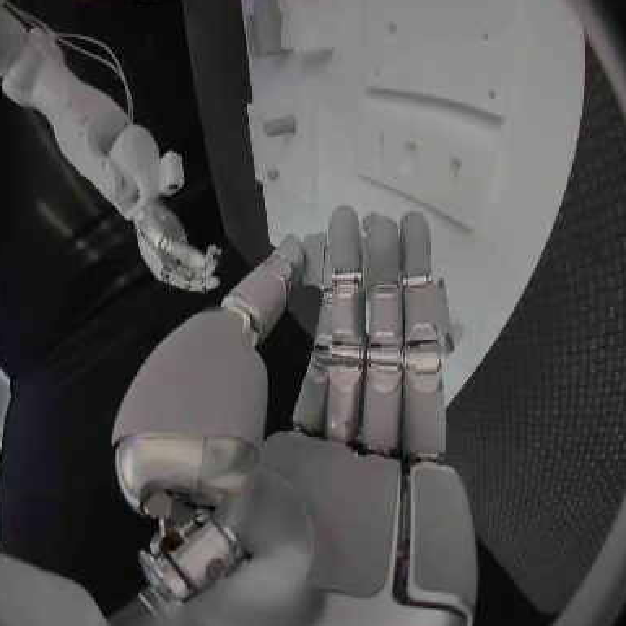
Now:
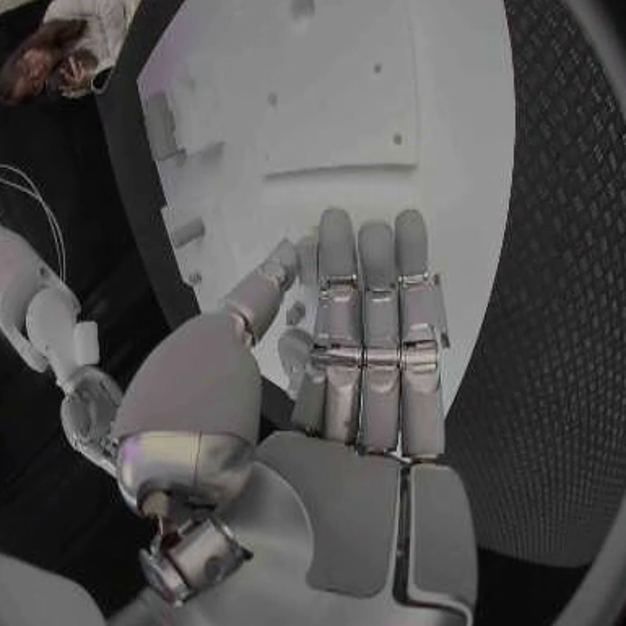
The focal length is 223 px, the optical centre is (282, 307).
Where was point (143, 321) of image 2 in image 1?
[195, 221]
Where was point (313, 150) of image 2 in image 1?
[420, 80]
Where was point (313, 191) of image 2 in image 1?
[412, 114]
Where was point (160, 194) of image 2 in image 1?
[247, 91]
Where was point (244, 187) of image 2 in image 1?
[346, 96]
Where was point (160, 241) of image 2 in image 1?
[240, 136]
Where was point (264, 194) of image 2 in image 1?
[365, 106]
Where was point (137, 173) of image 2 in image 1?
[223, 69]
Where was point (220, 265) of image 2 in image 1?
[304, 163]
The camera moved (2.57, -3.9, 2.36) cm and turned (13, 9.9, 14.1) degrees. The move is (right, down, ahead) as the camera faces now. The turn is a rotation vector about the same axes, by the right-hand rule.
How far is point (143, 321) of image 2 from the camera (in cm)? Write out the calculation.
Same point in image 1: (195, 221)
Lens distortion: too large to triangulate
Depth ≈ 119.7 cm
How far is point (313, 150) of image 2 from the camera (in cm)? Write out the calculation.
Same point in image 1: (420, 80)
Lens distortion: too large to triangulate
Depth ≈ 12.3 cm
